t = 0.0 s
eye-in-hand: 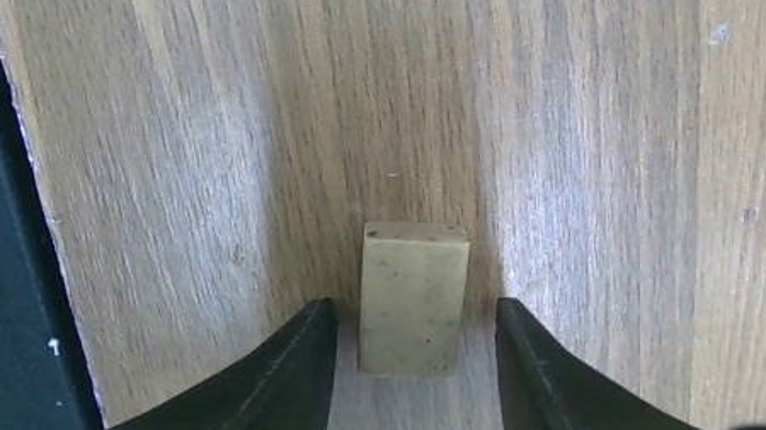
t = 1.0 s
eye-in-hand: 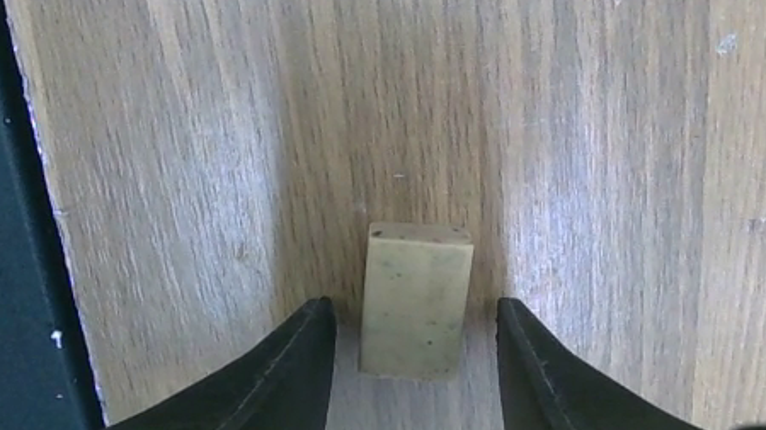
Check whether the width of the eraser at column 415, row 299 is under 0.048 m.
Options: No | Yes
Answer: Yes
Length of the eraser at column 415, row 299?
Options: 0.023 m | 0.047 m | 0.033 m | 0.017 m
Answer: 0.033 m
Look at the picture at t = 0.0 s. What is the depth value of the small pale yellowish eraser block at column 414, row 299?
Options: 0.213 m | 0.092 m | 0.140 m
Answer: 0.140 m
